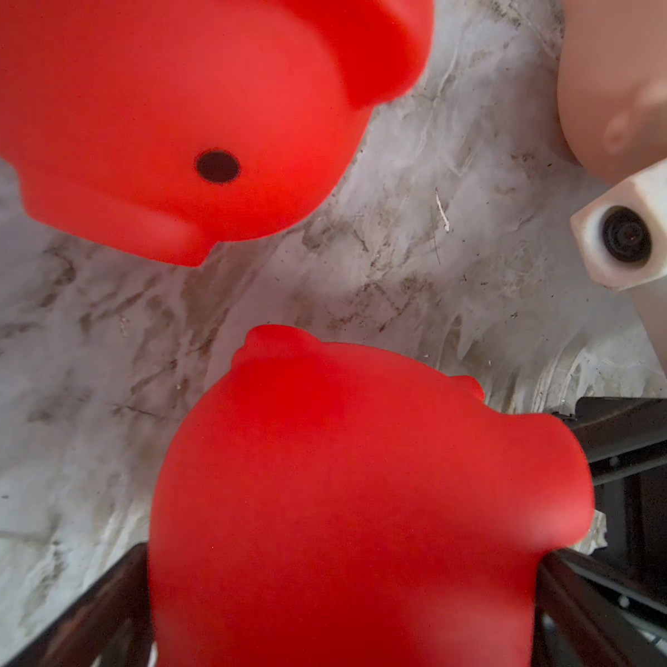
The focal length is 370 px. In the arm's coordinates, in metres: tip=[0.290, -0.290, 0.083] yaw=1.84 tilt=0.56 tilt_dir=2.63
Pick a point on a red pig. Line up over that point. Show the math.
Red pig: pixel (363, 473)
Spot straight below the gripper: (341, 558)
Error right in the image ~ -0.003 m
Error up in the image ~ 0.028 m
Image right, in the arm's axes = (cos(yaw), sin(yaw)) = (cos(1.84), sin(1.84)) = (-0.266, 0.964)
Image up, in the arm's axes = (-sin(yaw), cos(yaw)) = (-0.964, -0.266)
Move = error right * image right + error up * image up = -0.003 * (-0.266, 0.964) + 0.028 * (-0.964, -0.266) = (-0.026, -0.010) m
New position = tip + move = (0.290, -0.290) + (-0.026, -0.010) = (0.264, -0.300) m
Distance to move = sqrt((-0.026)**2 + (-0.010)**2) = 0.028 m
Already lined up (within 0.02 m)? 0.028 >= 0.02, so no
